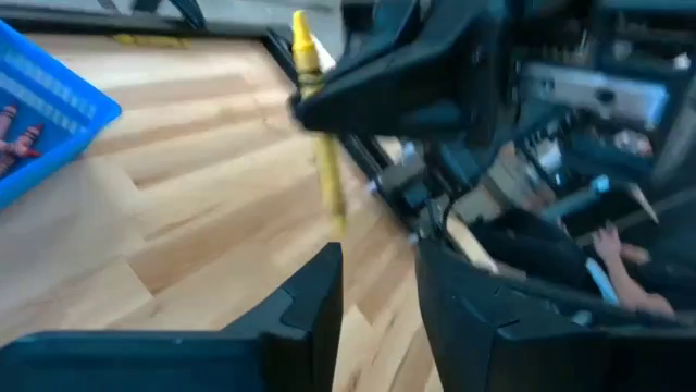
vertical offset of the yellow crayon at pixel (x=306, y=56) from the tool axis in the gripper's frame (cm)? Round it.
Up: 6 cm
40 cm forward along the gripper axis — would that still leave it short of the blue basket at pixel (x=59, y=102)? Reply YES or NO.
NO
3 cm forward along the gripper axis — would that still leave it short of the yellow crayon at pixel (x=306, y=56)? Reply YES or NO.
YES
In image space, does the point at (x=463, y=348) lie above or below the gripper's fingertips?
Below
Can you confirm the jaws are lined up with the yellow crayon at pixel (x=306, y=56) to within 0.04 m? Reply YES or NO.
NO
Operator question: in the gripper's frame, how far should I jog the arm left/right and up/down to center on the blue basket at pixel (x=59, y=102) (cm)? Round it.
Left: 25 cm and up: 3 cm
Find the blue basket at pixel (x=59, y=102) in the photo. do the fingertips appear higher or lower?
Lower
